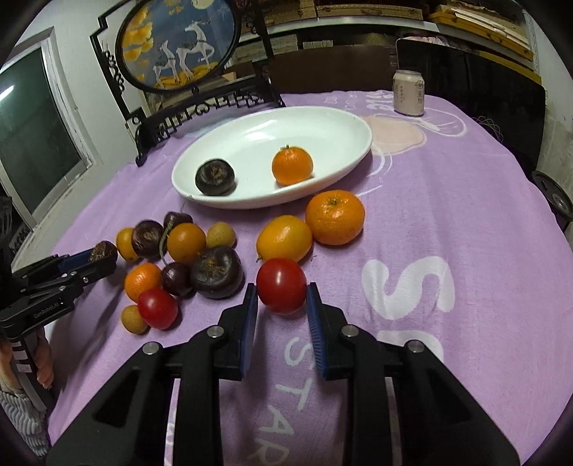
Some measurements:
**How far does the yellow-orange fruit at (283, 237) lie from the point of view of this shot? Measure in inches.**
5.9 in

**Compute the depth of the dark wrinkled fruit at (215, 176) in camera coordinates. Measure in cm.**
22.1 cm

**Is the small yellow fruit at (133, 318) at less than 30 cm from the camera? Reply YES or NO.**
YES

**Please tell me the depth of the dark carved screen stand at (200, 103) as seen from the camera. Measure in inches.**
17.7 in

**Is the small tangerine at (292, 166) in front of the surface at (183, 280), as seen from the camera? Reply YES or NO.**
NO

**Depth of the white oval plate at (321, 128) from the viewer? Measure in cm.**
30.4 cm

